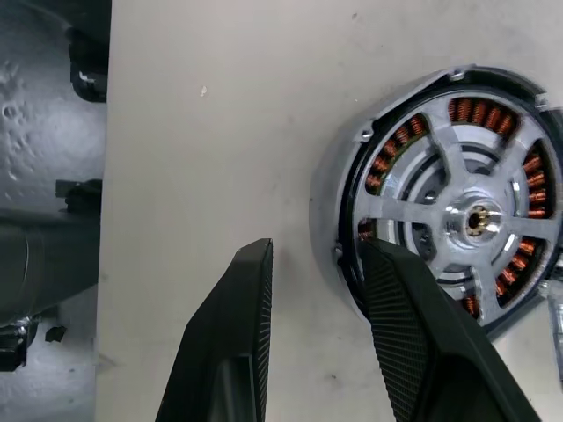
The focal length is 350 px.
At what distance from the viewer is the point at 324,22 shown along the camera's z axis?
0.372 feet

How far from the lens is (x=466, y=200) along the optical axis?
0.103m

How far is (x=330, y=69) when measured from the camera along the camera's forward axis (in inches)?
4.56

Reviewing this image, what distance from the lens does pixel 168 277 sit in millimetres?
116

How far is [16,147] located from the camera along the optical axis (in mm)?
717

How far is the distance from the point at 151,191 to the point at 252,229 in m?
0.035

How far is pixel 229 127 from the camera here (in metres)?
0.113

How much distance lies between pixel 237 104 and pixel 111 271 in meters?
0.068

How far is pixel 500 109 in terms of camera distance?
105mm

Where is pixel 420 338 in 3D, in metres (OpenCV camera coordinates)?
(0.025, 0.022, 0.062)

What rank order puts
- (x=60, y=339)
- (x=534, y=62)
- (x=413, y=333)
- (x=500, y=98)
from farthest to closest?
(x=60, y=339), (x=534, y=62), (x=500, y=98), (x=413, y=333)

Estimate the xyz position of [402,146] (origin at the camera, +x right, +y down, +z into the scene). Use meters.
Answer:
(0.036, -0.019, 0.101)

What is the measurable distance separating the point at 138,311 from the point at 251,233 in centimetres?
4.6

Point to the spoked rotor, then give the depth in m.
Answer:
(471, 221), 0.106 m

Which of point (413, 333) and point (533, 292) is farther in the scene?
point (533, 292)

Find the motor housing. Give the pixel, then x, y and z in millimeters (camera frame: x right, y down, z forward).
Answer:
(440, 202), at (48, -3, 102)

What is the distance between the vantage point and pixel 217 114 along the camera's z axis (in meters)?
0.112

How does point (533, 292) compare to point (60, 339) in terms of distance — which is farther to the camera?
point (60, 339)

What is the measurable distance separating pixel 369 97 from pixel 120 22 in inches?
3.21
